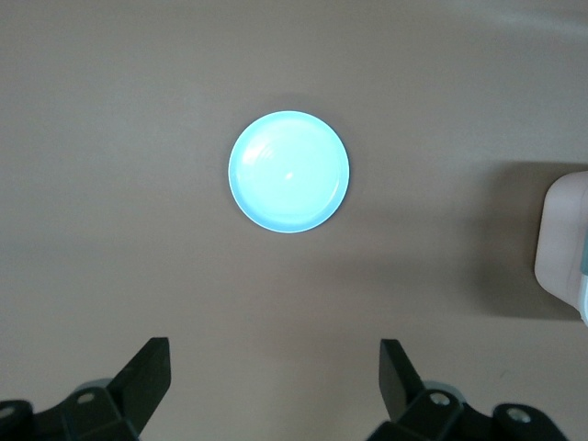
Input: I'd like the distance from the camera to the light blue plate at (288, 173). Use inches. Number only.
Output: 22
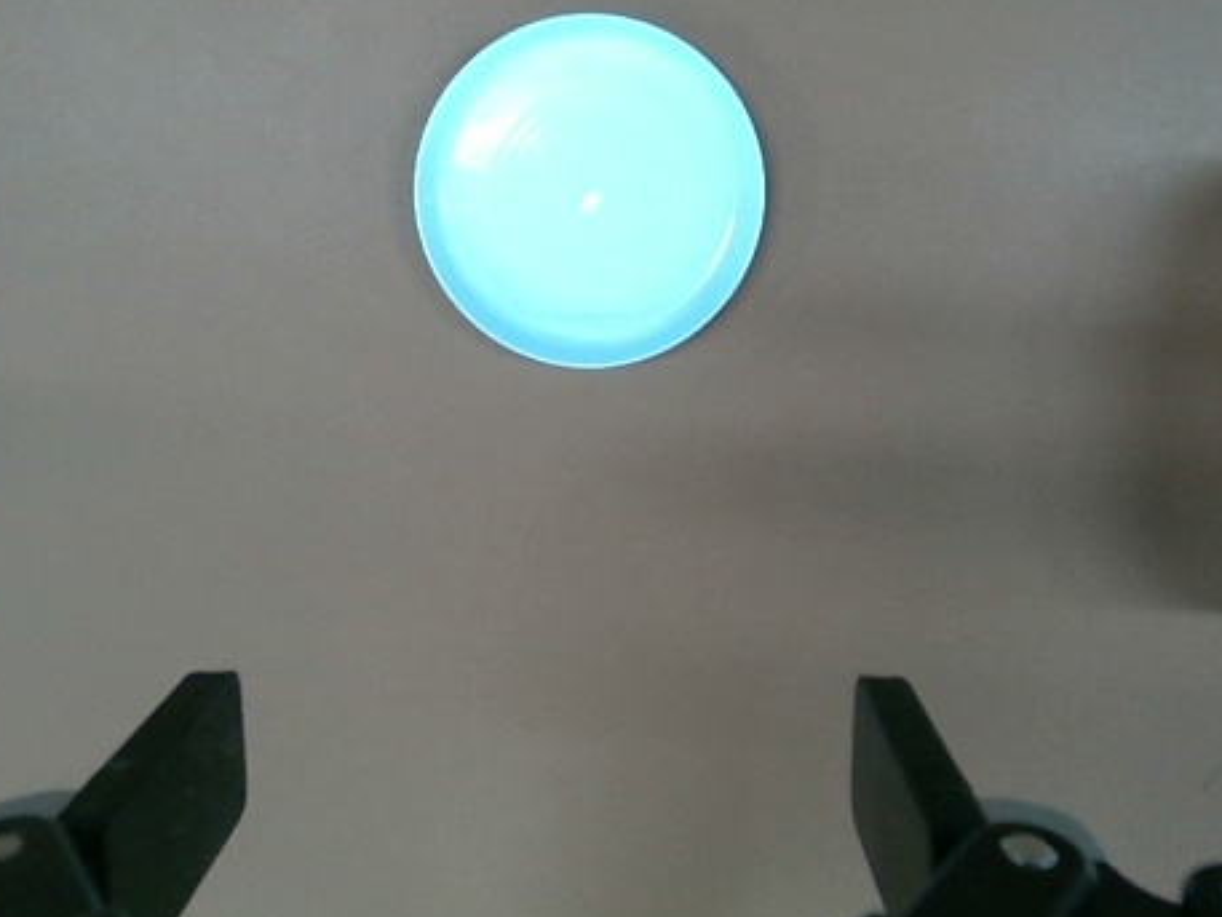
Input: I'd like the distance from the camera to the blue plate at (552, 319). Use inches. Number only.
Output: 22
